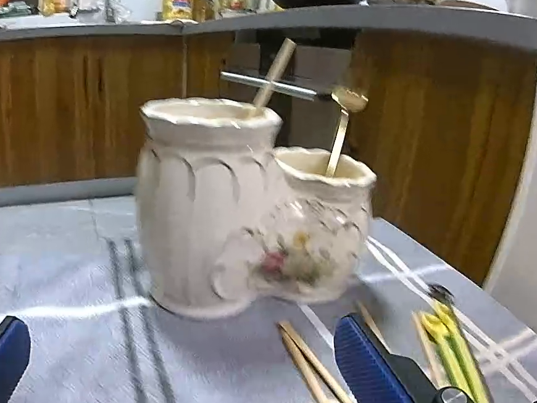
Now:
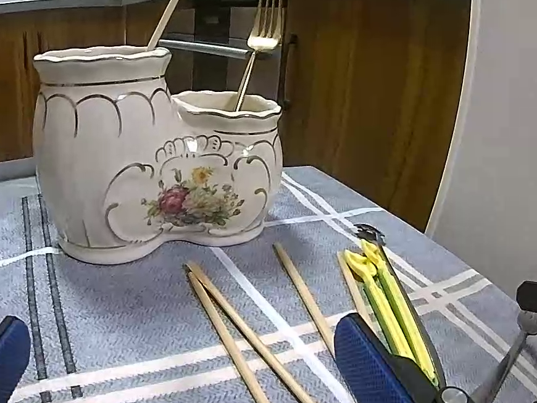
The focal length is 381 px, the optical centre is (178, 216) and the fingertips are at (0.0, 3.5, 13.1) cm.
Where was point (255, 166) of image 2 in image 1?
[351, 233]
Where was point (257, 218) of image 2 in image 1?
[344, 278]
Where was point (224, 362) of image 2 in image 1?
out of view
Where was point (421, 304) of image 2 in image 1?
[485, 364]
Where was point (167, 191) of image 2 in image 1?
[269, 254]
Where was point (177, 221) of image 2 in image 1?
[271, 280]
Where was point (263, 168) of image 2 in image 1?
[357, 234]
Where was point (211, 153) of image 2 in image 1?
[312, 218]
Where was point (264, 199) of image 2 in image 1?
[354, 262]
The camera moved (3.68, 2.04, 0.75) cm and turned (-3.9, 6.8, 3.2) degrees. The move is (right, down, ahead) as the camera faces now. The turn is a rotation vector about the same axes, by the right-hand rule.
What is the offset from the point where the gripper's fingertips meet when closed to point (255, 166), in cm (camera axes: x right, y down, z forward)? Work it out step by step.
In image 1: (351, 233)
Lens distortion: too large to triangulate
Depth by eye ≈ 23.9 cm
Right of the camera ≈ 5.0 cm
Down from the camera ≈ -3.2 cm
From the fingertips = (right, down, depth) - fingertips = (5.0, -3.2, 23.9) - (0.0, 3.5, 13.1) = (5.0, -6.7, 10.8) cm
Between the fingers? no
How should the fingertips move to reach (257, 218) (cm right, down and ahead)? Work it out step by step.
In image 1: (344, 278)
Lens distortion: too large to triangulate
Depth by eye ≈ 26.5 cm
Right of the camera = (x - centre x) · depth / focal length = (257 - 178) · 26.5 / 381 = 5.5 cm
Down from the camera = (y - centre y) · depth / focal length = (218 - 216) · 26.5 / 381 = 0.1 cm
From the fingertips = (right, down, depth) - fingertips = (5.5, 0.1, 26.5) - (0.0, 3.5, 13.1) = (5.5, -3.4, 13.4) cm
Between the fingers? no
